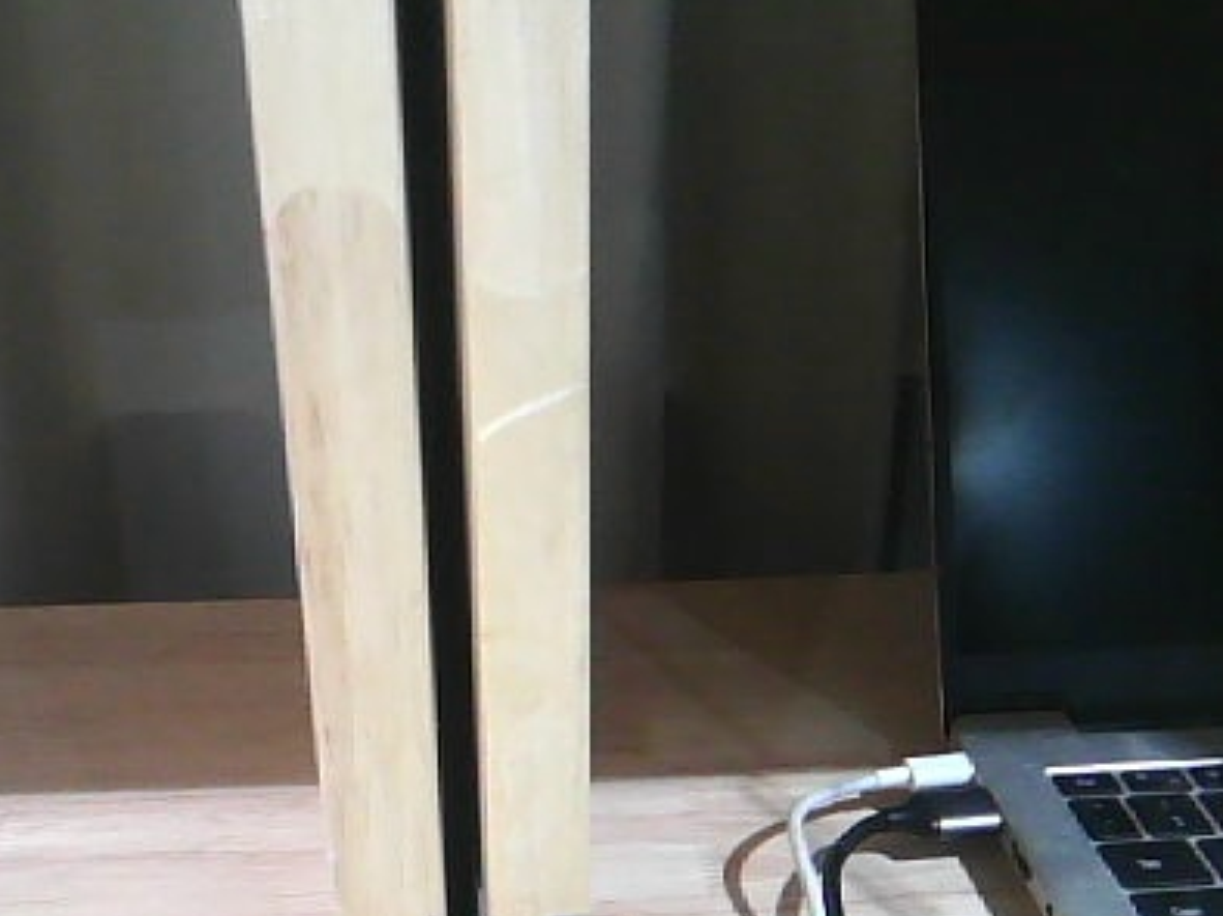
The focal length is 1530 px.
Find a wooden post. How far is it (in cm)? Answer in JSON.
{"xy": [311, 29], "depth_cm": 17.7}
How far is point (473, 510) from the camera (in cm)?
19.9
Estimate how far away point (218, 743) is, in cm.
46.6
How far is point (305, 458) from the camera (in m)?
0.199
